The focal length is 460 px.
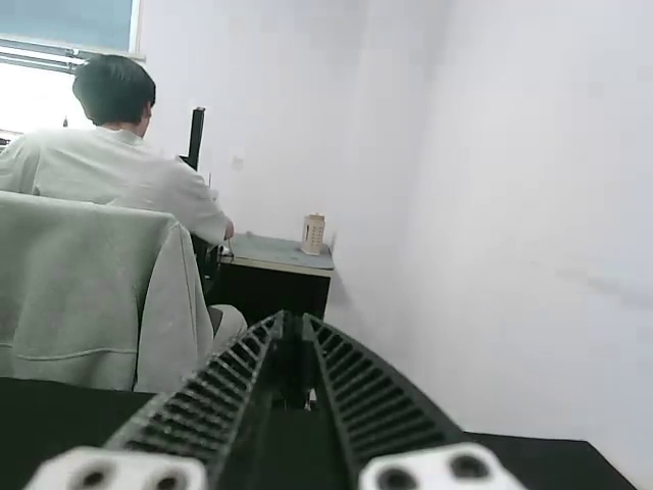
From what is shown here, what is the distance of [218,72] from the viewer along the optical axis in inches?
84.71

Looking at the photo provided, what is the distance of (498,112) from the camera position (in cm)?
109.0

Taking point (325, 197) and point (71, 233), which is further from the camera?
point (325, 197)

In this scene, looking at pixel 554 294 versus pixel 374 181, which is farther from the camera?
pixel 374 181

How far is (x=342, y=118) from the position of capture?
218.3cm

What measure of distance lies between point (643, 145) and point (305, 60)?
5.553ft

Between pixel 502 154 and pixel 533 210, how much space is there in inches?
7.51

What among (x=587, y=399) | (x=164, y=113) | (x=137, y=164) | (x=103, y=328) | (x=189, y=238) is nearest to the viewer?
(x=587, y=399)

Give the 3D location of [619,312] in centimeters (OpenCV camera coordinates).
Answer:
(44.0, 11.1, 68.6)

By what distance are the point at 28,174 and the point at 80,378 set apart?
446mm

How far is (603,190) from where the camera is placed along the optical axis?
75.0cm

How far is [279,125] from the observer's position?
7.211 feet

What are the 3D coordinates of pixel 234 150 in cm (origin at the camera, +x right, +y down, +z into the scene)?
(-41.6, -41.7, 222.3)

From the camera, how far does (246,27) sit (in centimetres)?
211.0

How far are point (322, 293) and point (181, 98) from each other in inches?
44.29

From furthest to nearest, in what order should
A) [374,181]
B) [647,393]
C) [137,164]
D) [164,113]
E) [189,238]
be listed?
1. [164,113]
2. [374,181]
3. [137,164]
4. [189,238]
5. [647,393]

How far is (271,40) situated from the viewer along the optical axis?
212.1 cm

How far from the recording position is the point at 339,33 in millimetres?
2111

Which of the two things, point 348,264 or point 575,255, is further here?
point 348,264

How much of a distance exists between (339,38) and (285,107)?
1.290ft

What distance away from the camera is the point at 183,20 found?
6.920ft

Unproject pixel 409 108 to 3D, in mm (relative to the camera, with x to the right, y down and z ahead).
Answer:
(313, -455, 1639)

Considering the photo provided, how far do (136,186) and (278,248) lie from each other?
1161 millimetres
